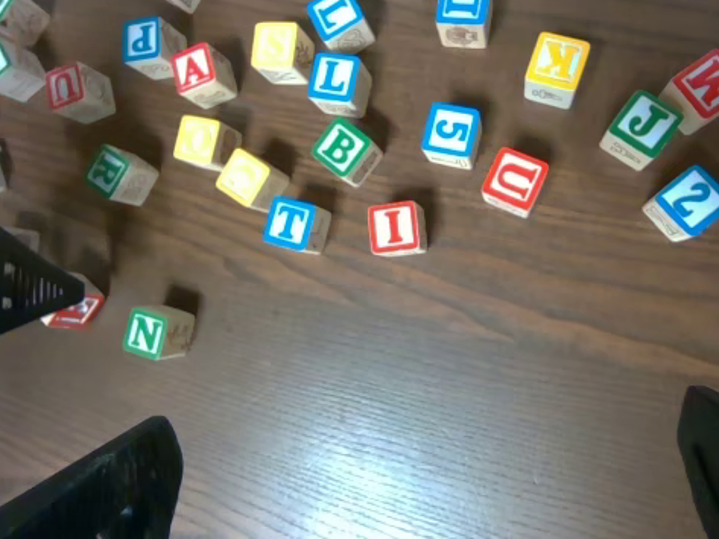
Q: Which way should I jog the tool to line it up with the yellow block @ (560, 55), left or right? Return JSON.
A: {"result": "right"}
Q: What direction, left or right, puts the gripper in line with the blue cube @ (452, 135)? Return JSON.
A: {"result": "right"}
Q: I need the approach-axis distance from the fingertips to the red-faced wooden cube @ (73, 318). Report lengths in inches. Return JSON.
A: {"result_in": 9.3}
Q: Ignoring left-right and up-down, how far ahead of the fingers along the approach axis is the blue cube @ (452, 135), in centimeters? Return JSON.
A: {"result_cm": 22.6}
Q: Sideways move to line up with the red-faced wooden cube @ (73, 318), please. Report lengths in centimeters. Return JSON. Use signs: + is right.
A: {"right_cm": -24.9}
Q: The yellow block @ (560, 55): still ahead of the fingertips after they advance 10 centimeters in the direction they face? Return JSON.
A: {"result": true}
